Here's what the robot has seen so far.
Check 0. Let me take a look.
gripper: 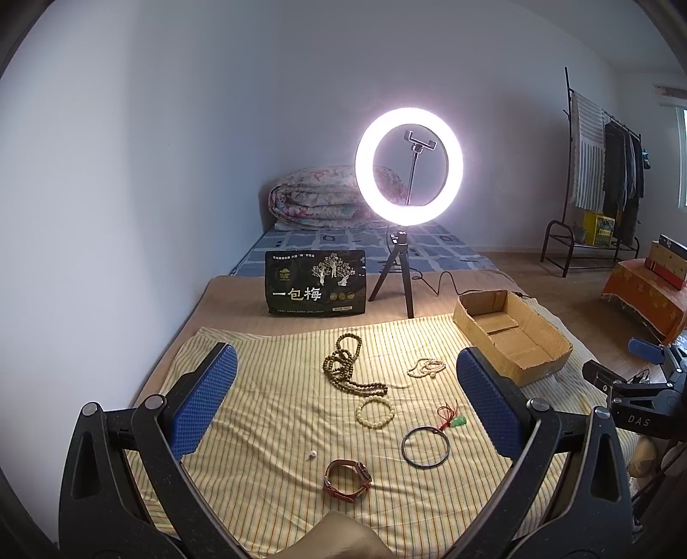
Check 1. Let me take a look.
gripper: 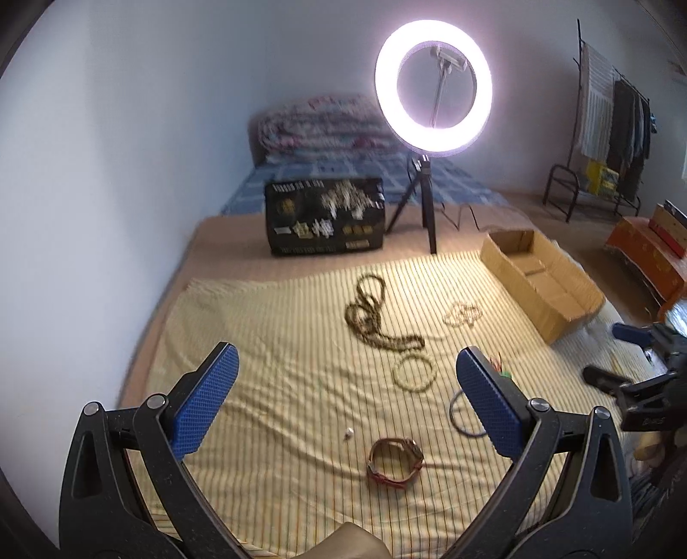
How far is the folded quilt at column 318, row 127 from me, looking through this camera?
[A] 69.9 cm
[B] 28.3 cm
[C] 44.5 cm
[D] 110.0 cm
D
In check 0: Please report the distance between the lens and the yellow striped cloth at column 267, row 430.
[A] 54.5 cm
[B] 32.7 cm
B
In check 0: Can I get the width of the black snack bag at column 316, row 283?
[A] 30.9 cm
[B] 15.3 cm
B
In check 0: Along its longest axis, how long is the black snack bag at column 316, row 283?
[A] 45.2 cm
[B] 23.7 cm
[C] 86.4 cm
B
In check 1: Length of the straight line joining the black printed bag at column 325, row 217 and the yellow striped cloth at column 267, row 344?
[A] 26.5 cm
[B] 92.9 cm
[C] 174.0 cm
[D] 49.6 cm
A
